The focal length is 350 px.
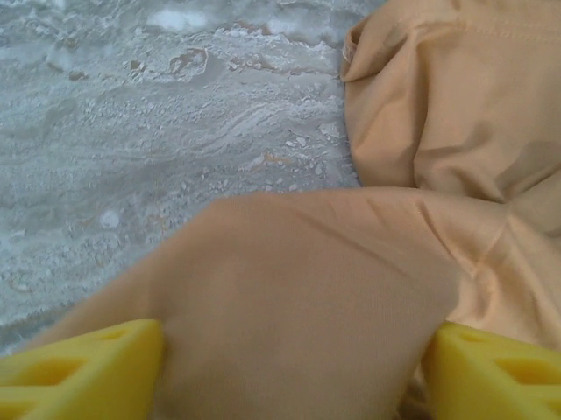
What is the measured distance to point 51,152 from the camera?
18.7cm

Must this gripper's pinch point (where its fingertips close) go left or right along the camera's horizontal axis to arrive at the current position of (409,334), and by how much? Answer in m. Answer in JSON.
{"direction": "right", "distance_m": 0.030}

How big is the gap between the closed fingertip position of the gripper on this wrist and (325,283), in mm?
18

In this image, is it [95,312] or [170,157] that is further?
[170,157]

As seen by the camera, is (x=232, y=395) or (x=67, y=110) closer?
(x=232, y=395)

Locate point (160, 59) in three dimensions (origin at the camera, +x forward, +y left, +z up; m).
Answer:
(0.185, 0.067, 0.082)

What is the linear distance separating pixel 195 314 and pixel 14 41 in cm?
20.4

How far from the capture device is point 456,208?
12.2 cm

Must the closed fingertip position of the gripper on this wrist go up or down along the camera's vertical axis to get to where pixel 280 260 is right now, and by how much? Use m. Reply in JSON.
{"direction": "up", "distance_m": 0.020}

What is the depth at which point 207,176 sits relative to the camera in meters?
0.179

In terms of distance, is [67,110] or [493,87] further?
[67,110]

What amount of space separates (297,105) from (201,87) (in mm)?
52

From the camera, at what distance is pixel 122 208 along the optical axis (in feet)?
0.598

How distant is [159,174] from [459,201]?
143 millimetres

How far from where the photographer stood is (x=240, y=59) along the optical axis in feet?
0.594

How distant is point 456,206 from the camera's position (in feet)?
0.401

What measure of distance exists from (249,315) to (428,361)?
0.047m

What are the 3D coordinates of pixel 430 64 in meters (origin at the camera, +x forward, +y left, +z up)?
(0.155, -0.066, 0.067)

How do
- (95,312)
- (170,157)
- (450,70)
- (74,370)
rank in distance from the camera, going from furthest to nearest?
(170,157)
(450,70)
(95,312)
(74,370)

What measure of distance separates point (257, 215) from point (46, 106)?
0.159 m

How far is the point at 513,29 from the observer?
0.165 meters

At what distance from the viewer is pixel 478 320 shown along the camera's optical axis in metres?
0.121

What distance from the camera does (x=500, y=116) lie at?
6.18 inches

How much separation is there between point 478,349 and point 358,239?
44mm

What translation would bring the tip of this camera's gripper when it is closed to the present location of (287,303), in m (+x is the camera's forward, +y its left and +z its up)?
(0.001, 0.001, 0.010)

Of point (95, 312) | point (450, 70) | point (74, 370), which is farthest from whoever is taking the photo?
point (450, 70)

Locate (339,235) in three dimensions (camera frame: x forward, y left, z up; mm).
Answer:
(106, -17, -8)
